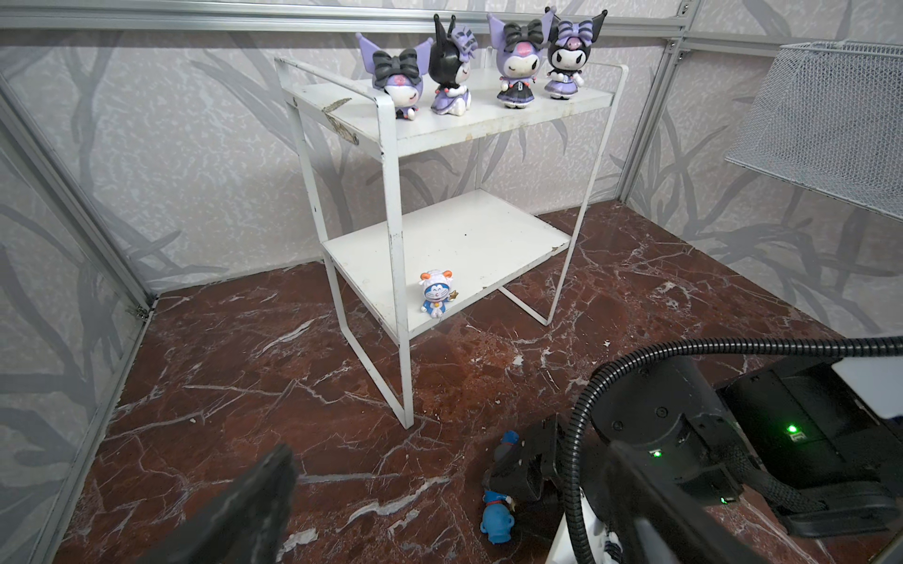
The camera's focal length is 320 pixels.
Q1. If the photo were rotated 90 degrees clockwise, which would be further left: the white-capped Doraemon figurine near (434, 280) or the blue toy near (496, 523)?
A1. The blue toy.

Q2. Would moving the gripper left in the camera's view bring it closer to the blue toy?
A2. No.

